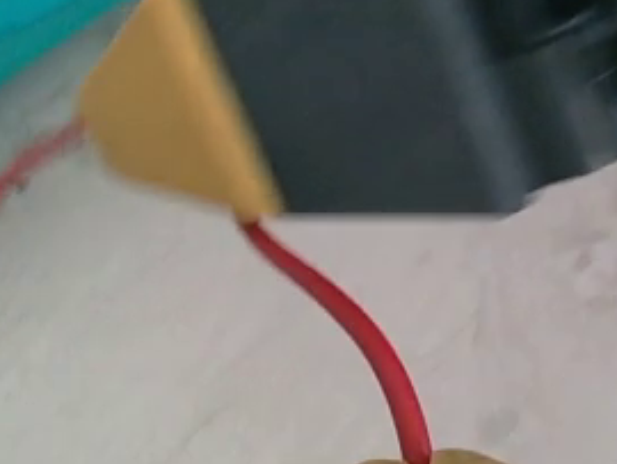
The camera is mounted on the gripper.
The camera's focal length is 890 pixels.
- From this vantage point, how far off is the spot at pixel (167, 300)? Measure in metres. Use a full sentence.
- The range from the camera to the spot at pixel (167, 300) is 0.420 m.
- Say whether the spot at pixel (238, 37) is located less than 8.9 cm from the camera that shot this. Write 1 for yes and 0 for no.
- 0
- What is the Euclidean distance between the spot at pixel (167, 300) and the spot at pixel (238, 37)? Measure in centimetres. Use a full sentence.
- The distance separating the spot at pixel (167, 300) and the spot at pixel (238, 37) is roughly 31.3 cm.
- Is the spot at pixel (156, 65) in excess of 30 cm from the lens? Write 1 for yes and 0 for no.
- 0
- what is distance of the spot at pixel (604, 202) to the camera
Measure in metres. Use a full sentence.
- The camera sees the spot at pixel (604, 202) at a depth of 0.525 m.
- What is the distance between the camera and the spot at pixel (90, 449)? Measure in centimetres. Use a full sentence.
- The estimated depth of the spot at pixel (90, 449) from the camera is 38.1 cm.
